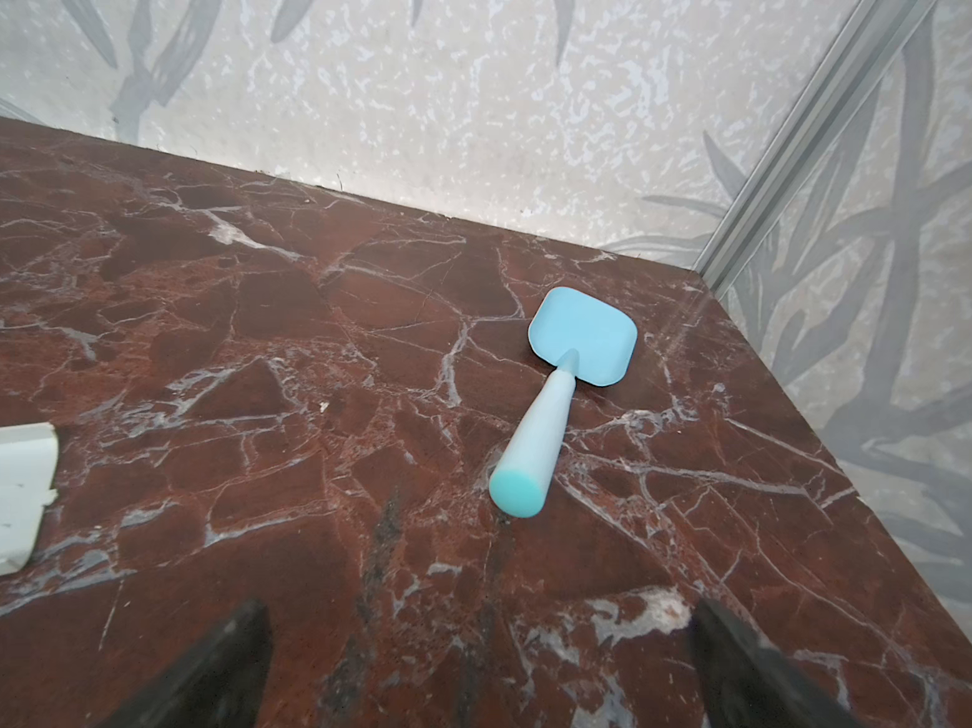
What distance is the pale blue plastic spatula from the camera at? 29.5 cm
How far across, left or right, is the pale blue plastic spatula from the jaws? right by 8.0 cm
